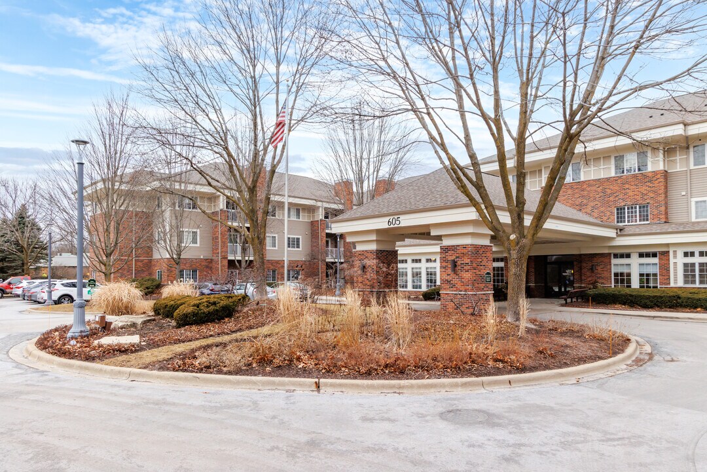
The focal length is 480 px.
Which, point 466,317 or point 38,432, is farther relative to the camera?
point 466,317

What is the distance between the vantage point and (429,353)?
28.2 feet

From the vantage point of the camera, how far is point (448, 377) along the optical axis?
7.88 metres

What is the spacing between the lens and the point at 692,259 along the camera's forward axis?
23.8 meters

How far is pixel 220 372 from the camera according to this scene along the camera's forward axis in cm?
826

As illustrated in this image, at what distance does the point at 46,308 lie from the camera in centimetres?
2431

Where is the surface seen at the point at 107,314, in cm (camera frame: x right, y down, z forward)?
(-913, 292, 1778)

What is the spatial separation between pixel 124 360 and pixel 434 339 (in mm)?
6155

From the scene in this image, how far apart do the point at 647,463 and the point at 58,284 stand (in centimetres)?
3051

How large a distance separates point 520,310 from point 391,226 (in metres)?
6.92

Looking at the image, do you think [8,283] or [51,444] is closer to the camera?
[51,444]

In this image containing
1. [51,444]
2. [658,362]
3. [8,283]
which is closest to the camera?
[51,444]

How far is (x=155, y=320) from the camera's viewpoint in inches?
572

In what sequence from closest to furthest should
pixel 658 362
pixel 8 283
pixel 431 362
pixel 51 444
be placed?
pixel 51 444, pixel 431 362, pixel 658 362, pixel 8 283

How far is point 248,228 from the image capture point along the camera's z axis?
140ft

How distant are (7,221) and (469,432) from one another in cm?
4876

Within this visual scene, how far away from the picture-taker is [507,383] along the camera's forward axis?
7844 millimetres

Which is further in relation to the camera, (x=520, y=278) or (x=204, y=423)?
(x=520, y=278)

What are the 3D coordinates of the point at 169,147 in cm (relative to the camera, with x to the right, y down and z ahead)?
(-691, -330, 1800)

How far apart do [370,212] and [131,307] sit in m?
9.70

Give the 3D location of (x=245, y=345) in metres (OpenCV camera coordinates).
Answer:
(-2.14, 2.16, 9.50)

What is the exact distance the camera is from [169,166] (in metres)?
22.8

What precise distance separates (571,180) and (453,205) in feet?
58.0
